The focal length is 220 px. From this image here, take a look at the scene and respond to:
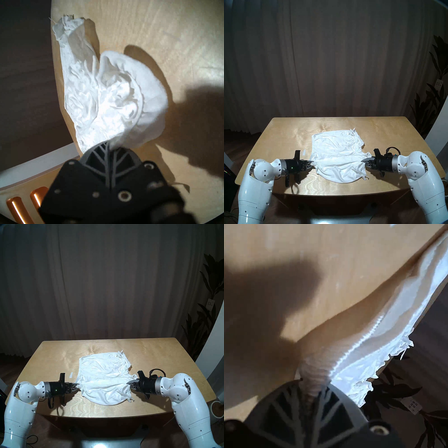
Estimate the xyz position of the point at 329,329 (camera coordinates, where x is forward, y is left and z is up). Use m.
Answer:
(0.126, 0.003, 0.004)

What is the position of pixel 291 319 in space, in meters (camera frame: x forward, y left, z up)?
(0.090, 0.019, 0.007)

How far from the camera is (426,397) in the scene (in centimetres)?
144.3

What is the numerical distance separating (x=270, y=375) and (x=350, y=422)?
52 mm

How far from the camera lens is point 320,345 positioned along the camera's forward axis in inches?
5.02

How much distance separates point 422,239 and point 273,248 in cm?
13.0

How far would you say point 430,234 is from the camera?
156 millimetres

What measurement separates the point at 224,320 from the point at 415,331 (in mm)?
1377

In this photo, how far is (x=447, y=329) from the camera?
117.6 centimetres

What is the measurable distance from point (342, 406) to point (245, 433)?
4.4 centimetres

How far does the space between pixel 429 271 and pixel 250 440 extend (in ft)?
0.544

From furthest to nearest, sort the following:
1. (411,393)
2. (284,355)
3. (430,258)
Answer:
1. (411,393)
2. (430,258)
3. (284,355)

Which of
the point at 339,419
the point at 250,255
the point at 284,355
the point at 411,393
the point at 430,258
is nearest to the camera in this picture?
the point at 250,255

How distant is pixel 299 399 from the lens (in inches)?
4.07

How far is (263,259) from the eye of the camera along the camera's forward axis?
56 millimetres

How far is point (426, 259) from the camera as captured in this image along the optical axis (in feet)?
0.540

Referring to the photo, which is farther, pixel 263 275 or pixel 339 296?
pixel 339 296

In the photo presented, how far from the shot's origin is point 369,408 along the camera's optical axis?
1.444 metres

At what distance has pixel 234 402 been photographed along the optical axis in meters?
0.103

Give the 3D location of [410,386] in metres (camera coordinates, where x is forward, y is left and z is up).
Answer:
(1.411, -0.482, -0.326)

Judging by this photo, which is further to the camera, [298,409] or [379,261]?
[379,261]

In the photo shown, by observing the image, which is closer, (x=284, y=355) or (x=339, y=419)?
(x=339, y=419)

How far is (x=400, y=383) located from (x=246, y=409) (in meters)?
1.394
